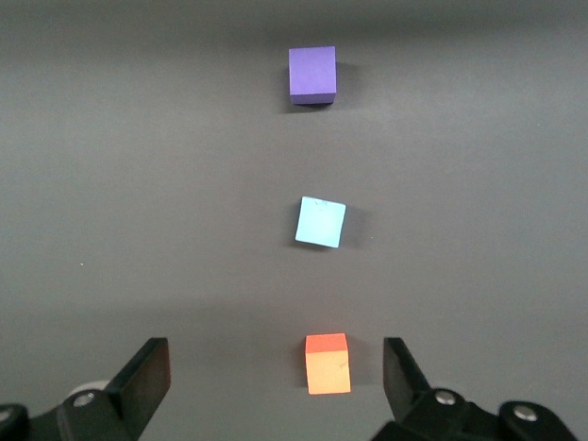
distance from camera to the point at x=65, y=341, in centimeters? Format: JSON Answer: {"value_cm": 60.1}
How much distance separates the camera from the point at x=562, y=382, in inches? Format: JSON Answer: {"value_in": 22.0}
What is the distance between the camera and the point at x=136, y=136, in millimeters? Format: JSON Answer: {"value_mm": 561}
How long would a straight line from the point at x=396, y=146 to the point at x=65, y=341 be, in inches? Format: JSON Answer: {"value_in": 24.4}
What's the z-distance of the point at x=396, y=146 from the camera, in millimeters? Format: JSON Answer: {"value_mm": 540}
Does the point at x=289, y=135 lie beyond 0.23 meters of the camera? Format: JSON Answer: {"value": true}
